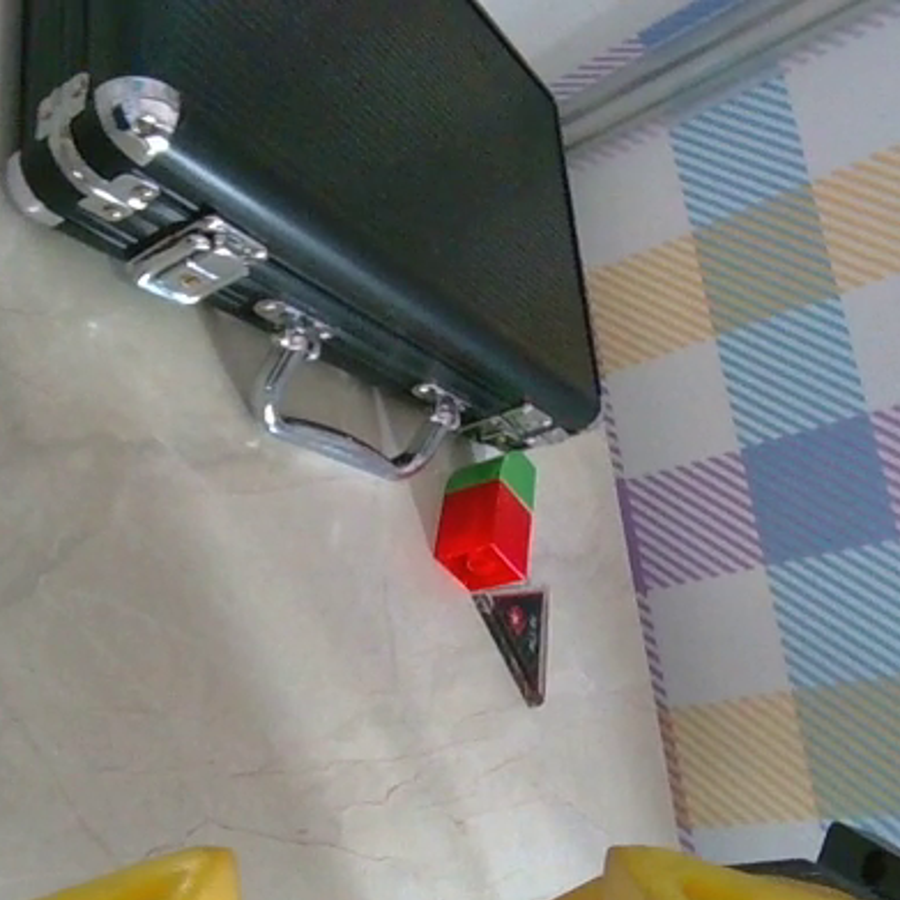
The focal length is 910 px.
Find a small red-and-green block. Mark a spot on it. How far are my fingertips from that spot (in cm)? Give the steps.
Where the fingertips would meet: at (420, 897), depth ~ 9.3 cm
Small red-and-green block: at (484, 530), depth ~ 41.5 cm
Forward = object depth - fingertip depth = 41.5 - 9.3 = 32.2 cm
Right of the fingertips ~ 3.2 cm
Down from the fingertips ~ -4.7 cm
Distance = sqrt(forward**2 + right**2 + down**2) = sqrt(32.2**2 + 3.2**2 + (-4.7)**2) = 32.7 cm
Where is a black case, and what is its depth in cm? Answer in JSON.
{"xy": [367, 143], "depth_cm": 31.9}
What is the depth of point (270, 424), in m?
0.333
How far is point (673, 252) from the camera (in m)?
0.701
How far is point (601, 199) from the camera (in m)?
0.737
